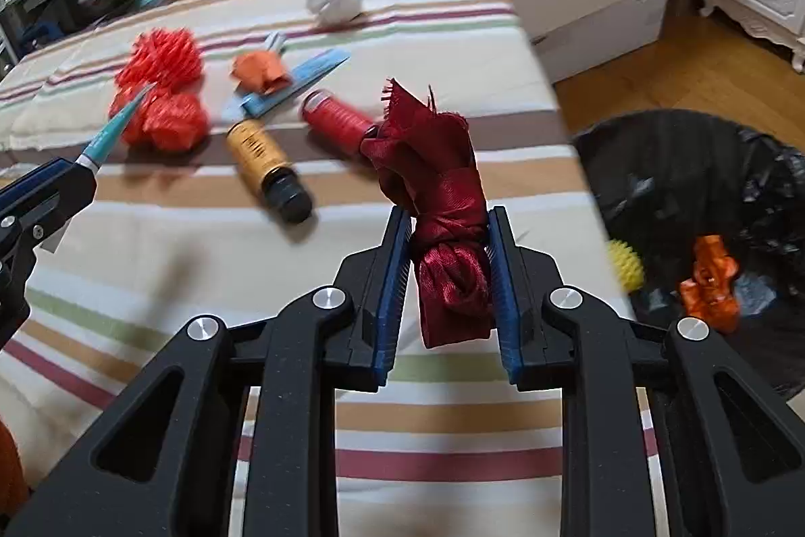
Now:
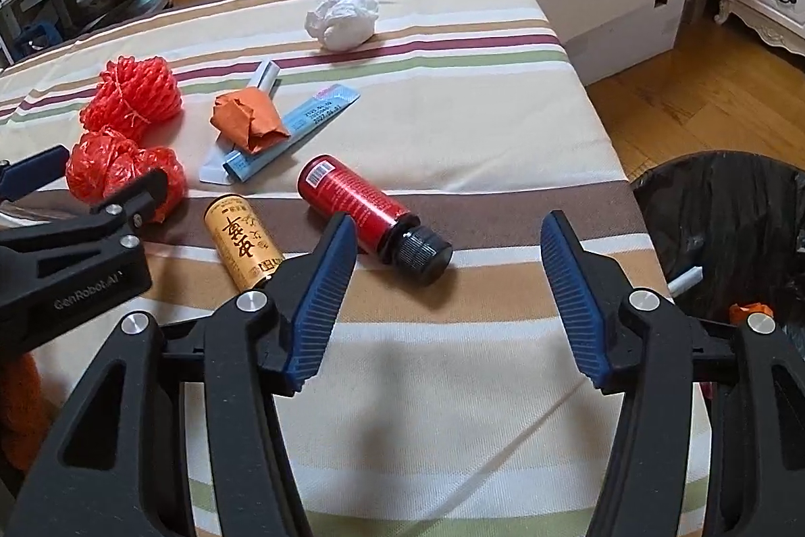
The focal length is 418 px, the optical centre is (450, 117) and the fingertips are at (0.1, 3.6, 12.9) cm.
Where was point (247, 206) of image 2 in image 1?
[261, 128]
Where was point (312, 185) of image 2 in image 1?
[310, 110]
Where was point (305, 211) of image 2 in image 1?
[307, 133]
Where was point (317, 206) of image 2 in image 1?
[315, 125]
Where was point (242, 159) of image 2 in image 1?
[257, 99]
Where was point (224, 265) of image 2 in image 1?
[241, 173]
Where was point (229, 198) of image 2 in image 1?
[247, 123]
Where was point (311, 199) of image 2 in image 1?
[310, 120]
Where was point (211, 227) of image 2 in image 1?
[231, 144]
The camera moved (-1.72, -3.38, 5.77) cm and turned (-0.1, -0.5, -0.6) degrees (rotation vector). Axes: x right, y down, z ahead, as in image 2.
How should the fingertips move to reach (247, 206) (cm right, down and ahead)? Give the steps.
Same point in image 1: (261, 128)
Lens distortion: too large to triangulate
Estimated depth ≈ 16.4 cm
Right of the camera ≈ -8.8 cm
Down from the camera ≈ 3.9 cm
Offset = (right, down, depth) − fingertips = (-8.8, 3.9, 16.4) − (0.1, 3.6, 12.9) = (-8.9, 0.3, 3.5) cm
Would closing now pinch that exact spot? no
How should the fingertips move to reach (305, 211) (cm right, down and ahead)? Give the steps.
Same point in image 1: (307, 133)
Lens distortion: small
With the camera's turn undone = (307, 133) rotated by (0.1, 0.5, 0.6) degrees = (311, 131)
Shift in y = 131 − 211 = -80 px
Pixels from centre = 131 − 117 = 14 px
Depth = (focal length × move down − pixels from centre × move ahead) ÷ shift = (418 × (-3.38) − 14 × 5.77) ÷ (-80) = (-1412.84 − 80.78) ÷ (-80) = -1493.62 ÷ (-80) = 18.7 cm
Right of the camera ≈ -6.8 cm
Down from the camera ≈ 4.5 cm
Offset = (right, down, depth) − fingertips = (-6.8, 4.5, 18.7) − (0.1, 3.6, 12.9) = (-6.9, 0.9, 5.8) cm
Would closing now pinch that exact spot? no
